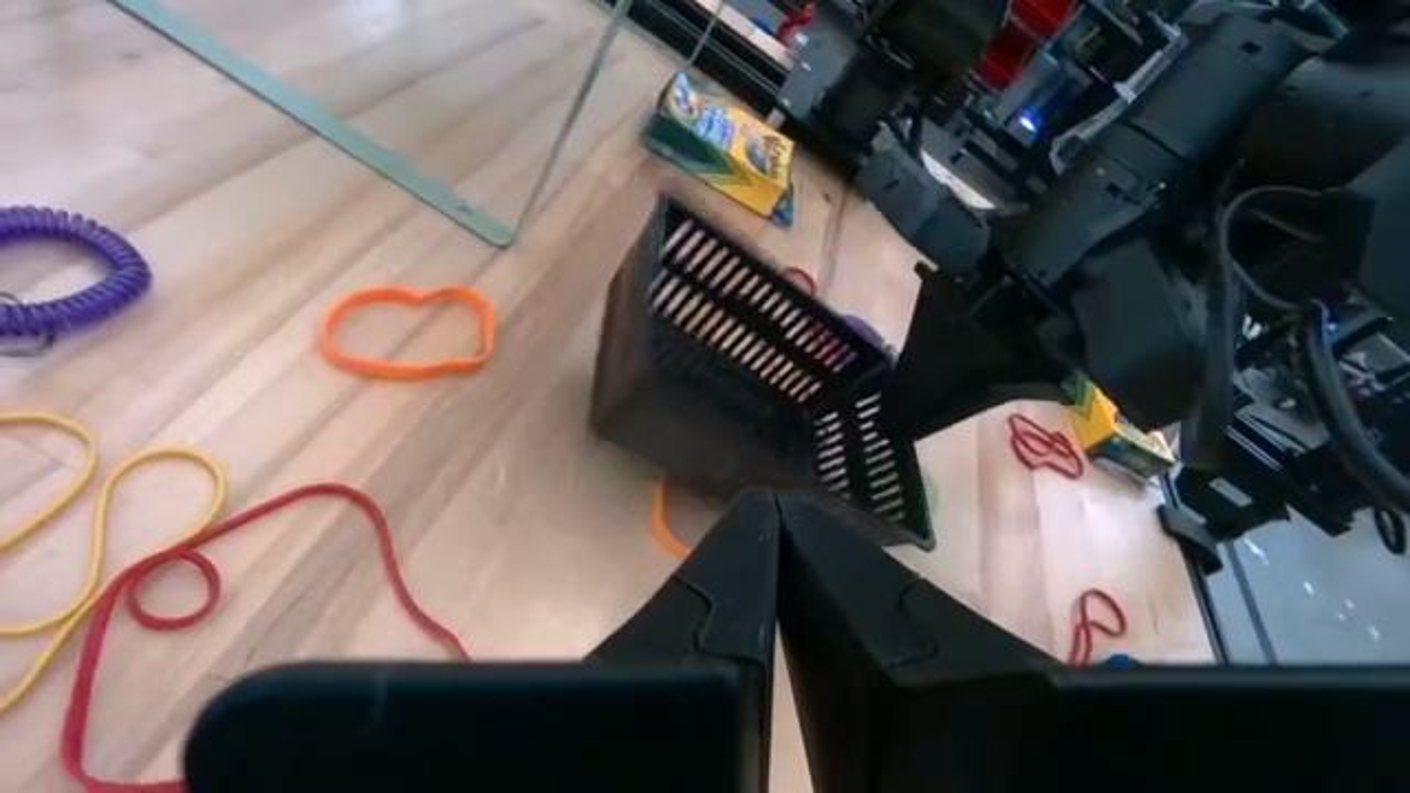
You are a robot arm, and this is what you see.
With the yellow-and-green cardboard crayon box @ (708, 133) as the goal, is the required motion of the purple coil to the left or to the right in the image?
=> Right.
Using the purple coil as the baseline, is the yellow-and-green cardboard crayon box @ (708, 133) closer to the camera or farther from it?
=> Farther.
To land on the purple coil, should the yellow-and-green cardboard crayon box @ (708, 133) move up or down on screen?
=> Down.
